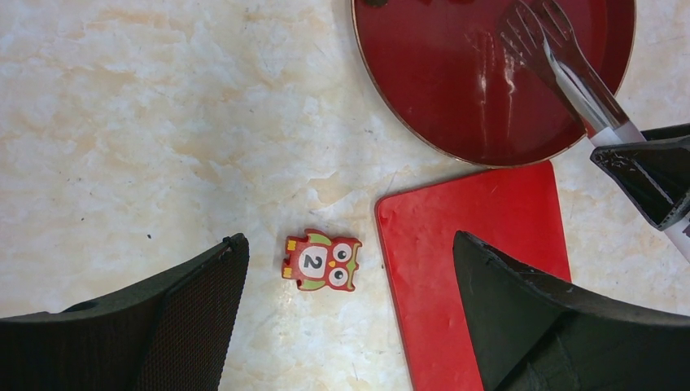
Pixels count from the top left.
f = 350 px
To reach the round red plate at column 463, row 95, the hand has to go right.
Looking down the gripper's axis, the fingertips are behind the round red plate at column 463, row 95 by two hundred twenty-five millimetres.
